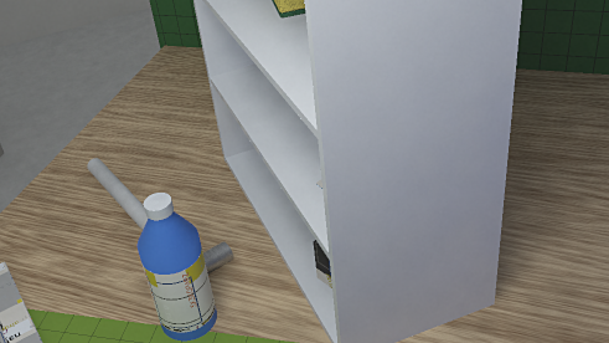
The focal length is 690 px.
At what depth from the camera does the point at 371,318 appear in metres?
0.747

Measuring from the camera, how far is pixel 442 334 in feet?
2.594

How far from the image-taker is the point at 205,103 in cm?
122.1

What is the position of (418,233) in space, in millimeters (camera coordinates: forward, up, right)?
(702, -60, 110)

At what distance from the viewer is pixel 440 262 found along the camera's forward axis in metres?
0.742

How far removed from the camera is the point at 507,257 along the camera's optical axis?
0.874m

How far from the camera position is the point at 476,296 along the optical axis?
2.619 feet

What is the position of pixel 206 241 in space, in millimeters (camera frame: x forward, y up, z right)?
(937, -95, -134)

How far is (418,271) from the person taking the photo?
2.412 ft

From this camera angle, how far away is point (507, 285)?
840 millimetres
